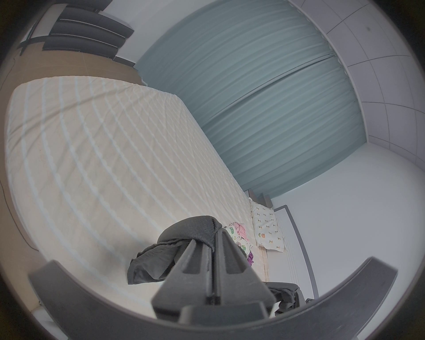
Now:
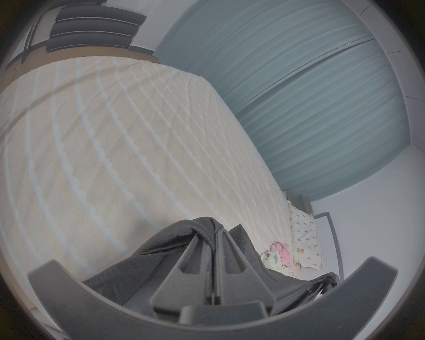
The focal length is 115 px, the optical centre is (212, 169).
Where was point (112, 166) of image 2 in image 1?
[124, 156]
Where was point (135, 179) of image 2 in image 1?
[137, 164]
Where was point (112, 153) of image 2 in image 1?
[123, 149]
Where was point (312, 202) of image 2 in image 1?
[272, 199]
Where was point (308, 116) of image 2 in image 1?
[262, 127]
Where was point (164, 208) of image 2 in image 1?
[152, 181]
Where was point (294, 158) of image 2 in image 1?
[252, 162]
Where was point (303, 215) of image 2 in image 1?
[263, 208]
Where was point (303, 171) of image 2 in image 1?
[261, 172]
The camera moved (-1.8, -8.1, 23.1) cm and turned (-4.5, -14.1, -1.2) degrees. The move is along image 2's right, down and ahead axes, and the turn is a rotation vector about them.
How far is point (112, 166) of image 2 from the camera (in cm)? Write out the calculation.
In image 1: (124, 156)
Lens distortion: too large to triangulate
Depth ≈ 19.2 cm
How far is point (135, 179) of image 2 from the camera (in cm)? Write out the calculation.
In image 1: (137, 164)
Lens distortion: too large to triangulate
Depth ≈ 22.1 cm
